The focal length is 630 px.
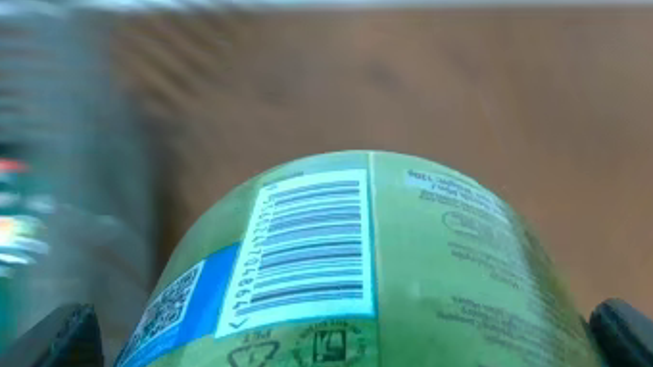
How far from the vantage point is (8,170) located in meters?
0.423

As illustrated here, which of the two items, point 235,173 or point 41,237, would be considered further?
point 235,173

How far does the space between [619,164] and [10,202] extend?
0.460 metres

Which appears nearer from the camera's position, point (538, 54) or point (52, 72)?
point (52, 72)

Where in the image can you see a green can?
(356, 293)

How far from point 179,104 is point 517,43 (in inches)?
12.11

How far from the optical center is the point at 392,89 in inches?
21.39

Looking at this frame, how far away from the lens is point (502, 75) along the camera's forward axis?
0.544m

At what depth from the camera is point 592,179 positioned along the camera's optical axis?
0.512 metres

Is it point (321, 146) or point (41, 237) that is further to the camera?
point (321, 146)

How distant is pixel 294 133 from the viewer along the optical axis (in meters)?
0.533

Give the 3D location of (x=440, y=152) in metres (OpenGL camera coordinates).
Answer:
(0.097, 0.027, -0.523)

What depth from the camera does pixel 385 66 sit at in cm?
55.0

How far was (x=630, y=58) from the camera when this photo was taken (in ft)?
1.787

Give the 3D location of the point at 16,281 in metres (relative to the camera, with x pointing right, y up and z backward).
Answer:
(-0.184, -0.057, -0.382)

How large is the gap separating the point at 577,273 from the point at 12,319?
1.307 feet

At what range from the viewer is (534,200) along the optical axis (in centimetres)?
50.9

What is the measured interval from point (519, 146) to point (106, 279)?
34.0 centimetres
